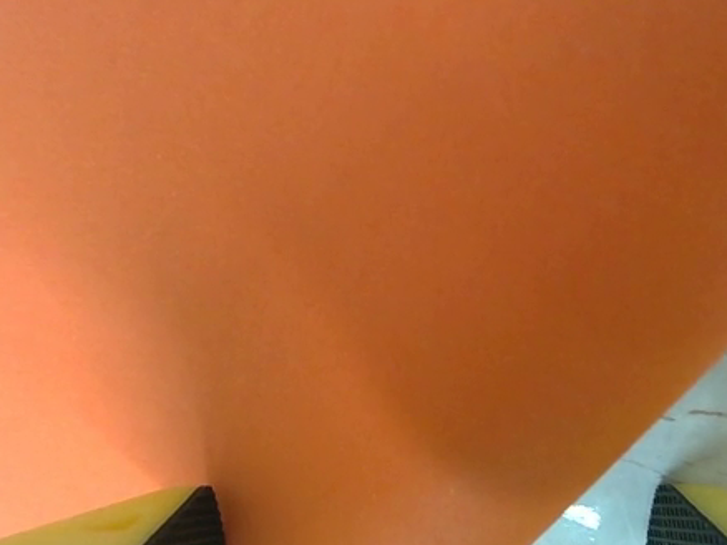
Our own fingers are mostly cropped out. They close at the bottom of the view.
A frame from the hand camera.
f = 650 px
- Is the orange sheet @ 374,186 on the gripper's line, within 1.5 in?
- no
